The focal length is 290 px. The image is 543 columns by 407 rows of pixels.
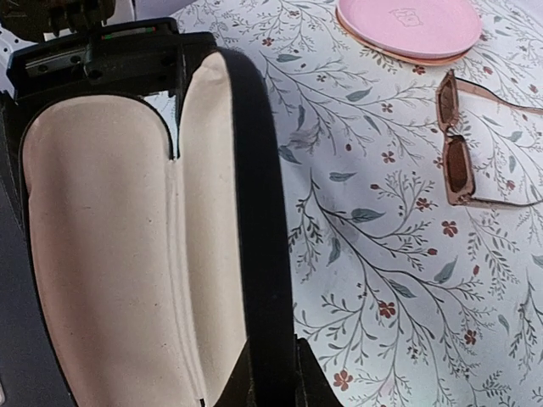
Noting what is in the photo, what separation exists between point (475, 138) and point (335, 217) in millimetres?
183

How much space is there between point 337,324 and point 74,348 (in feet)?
0.671

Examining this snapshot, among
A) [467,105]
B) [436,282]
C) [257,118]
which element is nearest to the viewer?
[257,118]

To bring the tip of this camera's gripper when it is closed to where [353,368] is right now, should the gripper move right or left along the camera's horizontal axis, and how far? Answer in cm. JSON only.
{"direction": "right", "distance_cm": 6.8}

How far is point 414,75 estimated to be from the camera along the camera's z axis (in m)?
0.298

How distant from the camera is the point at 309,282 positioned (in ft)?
0.821

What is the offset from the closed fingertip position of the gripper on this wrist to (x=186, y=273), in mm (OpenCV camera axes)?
(-36, -24, 17)

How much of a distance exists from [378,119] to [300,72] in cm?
11.6

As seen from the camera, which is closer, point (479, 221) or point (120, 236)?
point (120, 236)

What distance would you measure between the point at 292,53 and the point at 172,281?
13.20 inches

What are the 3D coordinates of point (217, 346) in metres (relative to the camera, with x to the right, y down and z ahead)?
(-0.024, 0.062, 0.112)

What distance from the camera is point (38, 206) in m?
0.084

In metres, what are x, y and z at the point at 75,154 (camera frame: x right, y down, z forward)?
(-0.074, -0.018, 0.091)

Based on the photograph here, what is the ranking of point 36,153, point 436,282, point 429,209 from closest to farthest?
point 36,153
point 436,282
point 429,209

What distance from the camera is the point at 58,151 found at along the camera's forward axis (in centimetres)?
8.8

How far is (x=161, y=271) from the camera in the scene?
107mm

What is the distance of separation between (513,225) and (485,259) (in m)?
0.050

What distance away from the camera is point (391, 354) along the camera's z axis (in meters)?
0.212

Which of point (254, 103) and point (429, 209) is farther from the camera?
point (429, 209)

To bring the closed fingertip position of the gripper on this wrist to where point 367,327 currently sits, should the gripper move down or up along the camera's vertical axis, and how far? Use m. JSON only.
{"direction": "down", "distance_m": 0.057}

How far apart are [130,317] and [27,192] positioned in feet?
0.210

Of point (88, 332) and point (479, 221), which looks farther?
point (479, 221)

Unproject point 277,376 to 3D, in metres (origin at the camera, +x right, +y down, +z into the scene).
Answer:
(0.001, 0.042, 0.061)

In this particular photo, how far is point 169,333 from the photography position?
106 mm

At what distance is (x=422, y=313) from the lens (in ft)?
0.716

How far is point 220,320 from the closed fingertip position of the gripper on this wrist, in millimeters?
29

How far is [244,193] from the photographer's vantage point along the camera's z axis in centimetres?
5.6
